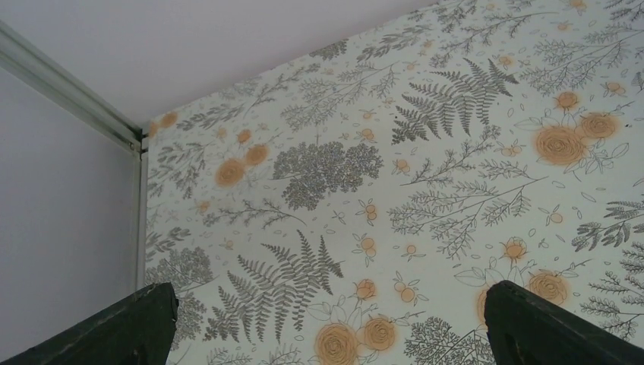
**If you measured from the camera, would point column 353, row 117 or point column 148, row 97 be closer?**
point column 353, row 117

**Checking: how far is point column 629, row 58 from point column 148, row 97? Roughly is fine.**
60 cm

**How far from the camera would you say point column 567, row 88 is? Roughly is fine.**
34 cm

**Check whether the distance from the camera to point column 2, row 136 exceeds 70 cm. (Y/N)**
N

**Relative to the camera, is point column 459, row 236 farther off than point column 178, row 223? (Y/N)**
N

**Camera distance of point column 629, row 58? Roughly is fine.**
34 cm

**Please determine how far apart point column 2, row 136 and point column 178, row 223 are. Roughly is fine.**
19 cm

